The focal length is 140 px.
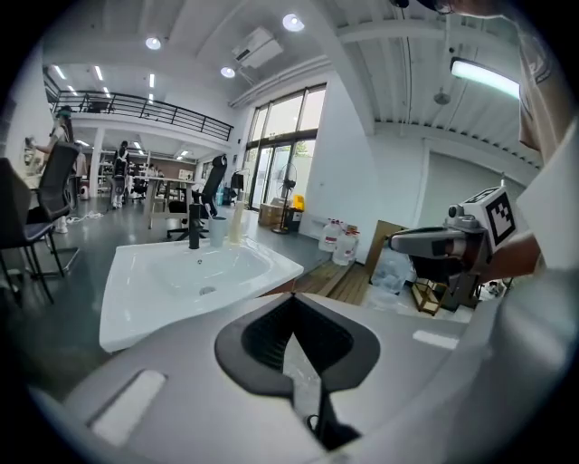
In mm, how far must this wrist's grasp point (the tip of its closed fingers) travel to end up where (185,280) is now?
475

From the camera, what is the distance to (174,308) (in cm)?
20.8

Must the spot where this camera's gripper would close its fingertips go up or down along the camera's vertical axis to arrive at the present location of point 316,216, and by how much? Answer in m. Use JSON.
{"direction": "up", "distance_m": 0.327}

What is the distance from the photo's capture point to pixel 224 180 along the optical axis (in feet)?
18.112

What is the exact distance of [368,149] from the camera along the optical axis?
2.284m

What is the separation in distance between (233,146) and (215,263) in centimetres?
641.3

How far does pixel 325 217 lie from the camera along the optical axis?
9.606ft

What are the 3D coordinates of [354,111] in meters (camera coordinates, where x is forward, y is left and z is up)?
(2.325, -1.393, 2.584)

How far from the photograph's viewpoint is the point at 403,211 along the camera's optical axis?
2.032m

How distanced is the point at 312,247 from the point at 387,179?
1.889 m

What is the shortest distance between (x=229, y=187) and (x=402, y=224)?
576.1cm

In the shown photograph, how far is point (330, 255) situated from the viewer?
2.146 m

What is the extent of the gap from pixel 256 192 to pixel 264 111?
11.341 feet

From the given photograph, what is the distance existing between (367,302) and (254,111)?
7348mm

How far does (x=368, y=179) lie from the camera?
2.361 metres

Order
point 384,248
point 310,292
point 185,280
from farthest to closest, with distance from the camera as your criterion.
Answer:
point 384,248, point 310,292, point 185,280

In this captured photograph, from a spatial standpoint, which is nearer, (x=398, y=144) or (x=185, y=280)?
(x=185, y=280)

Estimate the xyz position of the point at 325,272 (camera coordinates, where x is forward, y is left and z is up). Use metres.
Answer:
(1.691, -0.438, -0.569)

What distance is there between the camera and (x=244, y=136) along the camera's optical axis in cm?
489.9

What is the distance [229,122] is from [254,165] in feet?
9.835

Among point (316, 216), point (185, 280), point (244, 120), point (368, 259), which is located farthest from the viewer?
point (244, 120)

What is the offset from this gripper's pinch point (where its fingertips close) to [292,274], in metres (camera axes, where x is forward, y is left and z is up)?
(0.368, 0.003, -0.112)

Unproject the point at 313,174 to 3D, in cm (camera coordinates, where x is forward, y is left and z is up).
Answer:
(305.6, -51.8, 126.3)

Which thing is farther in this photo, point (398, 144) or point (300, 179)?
point (300, 179)

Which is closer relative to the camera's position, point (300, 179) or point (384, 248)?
point (384, 248)

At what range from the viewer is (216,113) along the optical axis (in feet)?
14.840

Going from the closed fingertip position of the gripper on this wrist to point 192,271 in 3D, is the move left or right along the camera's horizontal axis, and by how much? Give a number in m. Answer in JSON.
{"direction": "left", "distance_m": 0.369}
